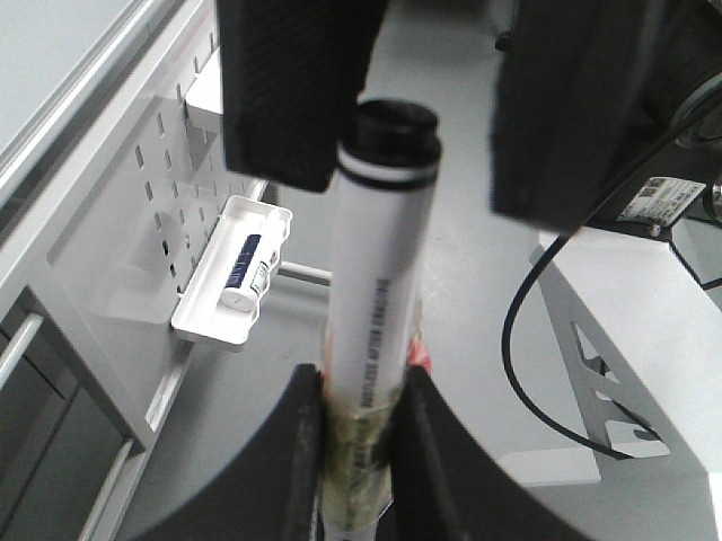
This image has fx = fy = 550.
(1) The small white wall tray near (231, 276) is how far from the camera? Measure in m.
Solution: approximately 0.653 m
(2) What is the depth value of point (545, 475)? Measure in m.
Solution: approximately 0.612 m
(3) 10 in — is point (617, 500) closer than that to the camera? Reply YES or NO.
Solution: NO
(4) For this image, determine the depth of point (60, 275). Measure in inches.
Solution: approximately 14.3 in
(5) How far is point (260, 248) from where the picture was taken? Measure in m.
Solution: approximately 0.677 m
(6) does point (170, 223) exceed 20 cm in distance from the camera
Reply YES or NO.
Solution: YES
